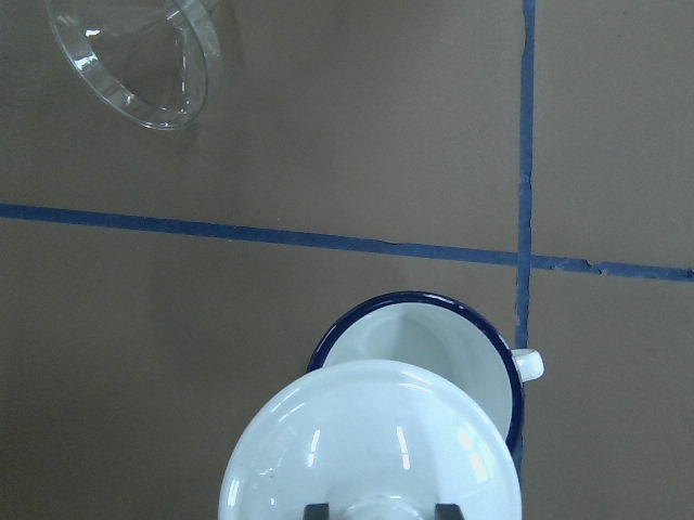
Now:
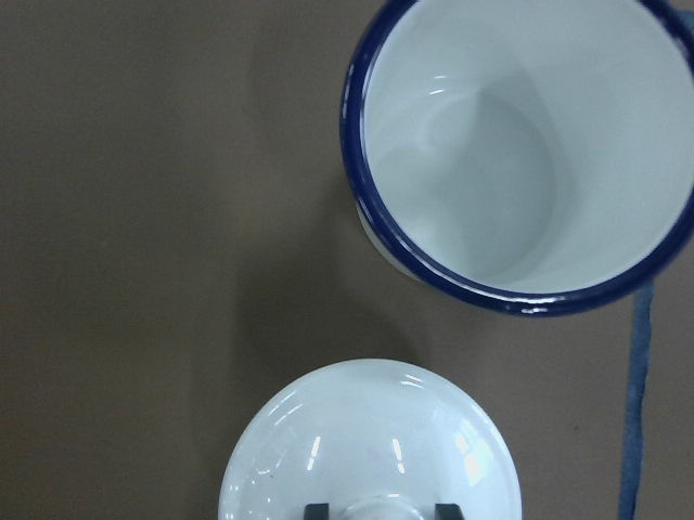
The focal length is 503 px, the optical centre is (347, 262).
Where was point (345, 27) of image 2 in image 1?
[308, 276]
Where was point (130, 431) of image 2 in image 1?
out of view
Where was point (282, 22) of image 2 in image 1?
[267, 273]
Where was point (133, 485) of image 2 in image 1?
out of view
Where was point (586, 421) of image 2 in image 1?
out of view
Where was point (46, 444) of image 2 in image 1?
out of view
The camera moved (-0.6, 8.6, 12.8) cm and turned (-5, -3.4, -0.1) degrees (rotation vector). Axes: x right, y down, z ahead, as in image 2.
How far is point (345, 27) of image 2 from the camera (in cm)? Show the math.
Match in image 1: (308, 276)
Lens distortion: small
Corrected for the turn = (308, 276) rotated by (5, 3.4, 0.1) degrees = (338, 232)
Shift in y = 232 - 27 = 205 px
Pixels from centre = 232 - 262 = -30 px
Depth = (focal length · move down - pixels from centre · move ahead) / shift = (503 · 8.6 - (-30) · 12.8) / 205 = (4325.8 - (-384)) / 205 = 4709.8 / 205 = 23.0 cm
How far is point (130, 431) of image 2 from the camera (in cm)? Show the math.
Match in image 1: out of view, so can't triangulate
Depth by eye ≈ 22.2 cm
